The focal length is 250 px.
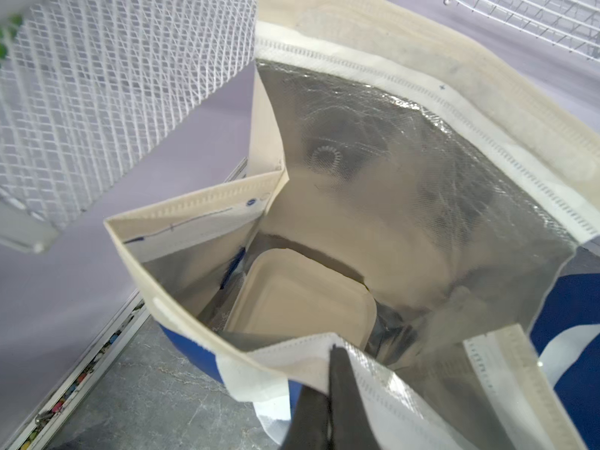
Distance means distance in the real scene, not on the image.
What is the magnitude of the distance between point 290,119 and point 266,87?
2.3cm

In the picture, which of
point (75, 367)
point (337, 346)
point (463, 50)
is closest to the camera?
point (337, 346)

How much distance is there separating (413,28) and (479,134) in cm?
5.6

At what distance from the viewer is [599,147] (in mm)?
90

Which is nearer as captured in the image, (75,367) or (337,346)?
(337,346)

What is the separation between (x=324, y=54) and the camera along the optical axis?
0.393ft

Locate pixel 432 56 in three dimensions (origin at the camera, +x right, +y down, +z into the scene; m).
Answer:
(0.060, -0.071, 0.108)

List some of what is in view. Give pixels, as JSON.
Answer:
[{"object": "pale clamshell box", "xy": [302, 299]}]

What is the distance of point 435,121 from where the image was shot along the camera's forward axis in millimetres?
129

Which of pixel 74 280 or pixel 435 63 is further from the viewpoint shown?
pixel 74 280

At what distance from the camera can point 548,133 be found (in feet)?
0.32

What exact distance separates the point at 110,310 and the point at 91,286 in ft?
0.14

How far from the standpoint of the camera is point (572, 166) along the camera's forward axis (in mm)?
97

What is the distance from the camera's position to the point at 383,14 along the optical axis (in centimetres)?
10.6

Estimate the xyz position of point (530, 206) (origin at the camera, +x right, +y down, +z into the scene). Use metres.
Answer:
(0.115, -0.009, 0.116)

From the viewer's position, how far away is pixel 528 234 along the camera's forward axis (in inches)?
4.79

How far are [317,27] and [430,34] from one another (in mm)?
50

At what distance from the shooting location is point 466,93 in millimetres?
112
